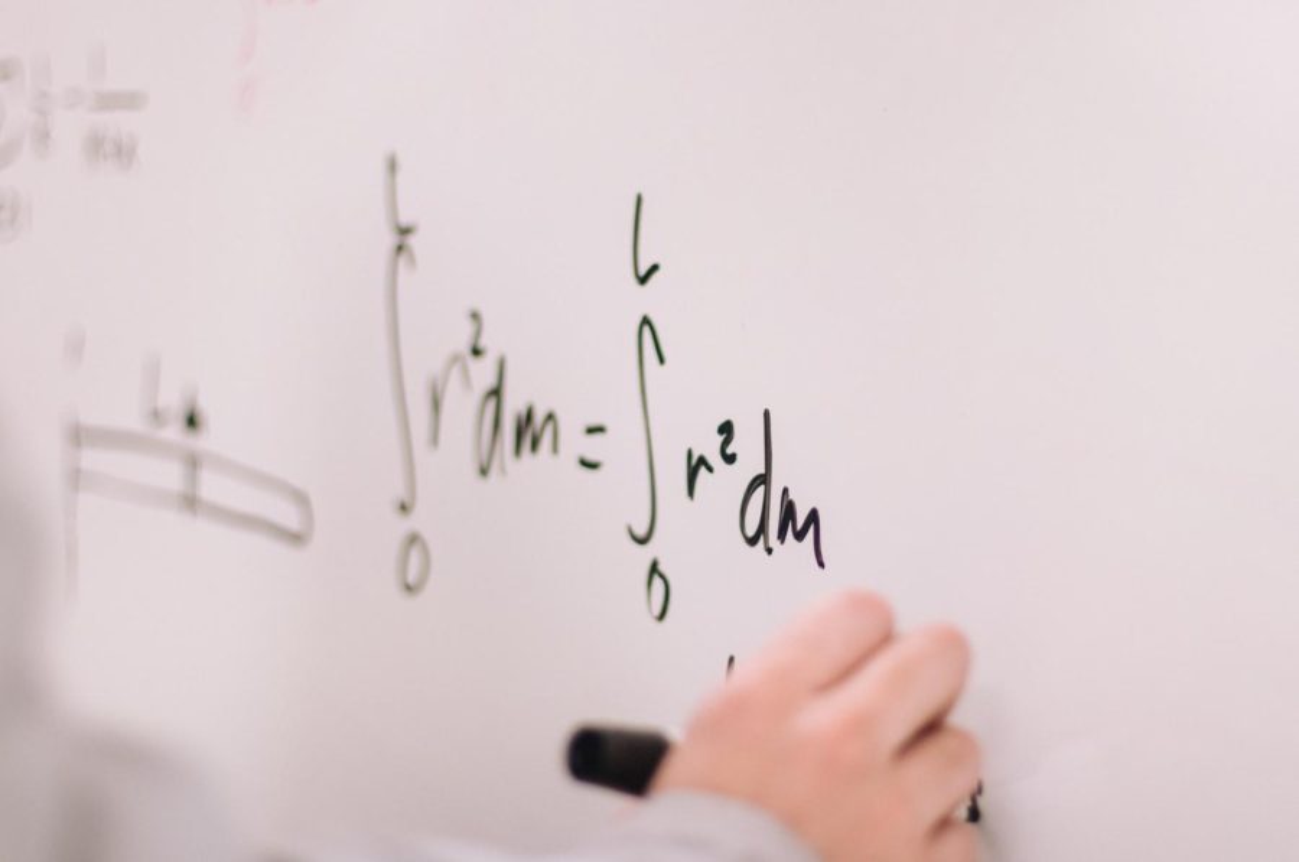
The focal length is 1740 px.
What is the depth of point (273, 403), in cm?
68.2
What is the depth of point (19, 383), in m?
0.757
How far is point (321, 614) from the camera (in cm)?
66.8
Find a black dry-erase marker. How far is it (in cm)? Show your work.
Pixel: (644, 757)
Edges: (569, 751), (982, 812)
Size in pixels = √((982 - 569)² + (812 - 751)²) = 417 px
Actual size ≈ 12.5 cm
Depth = focal length · actual size / size in pixels = 1740 · 12.5 / 417 = 52.2 cm
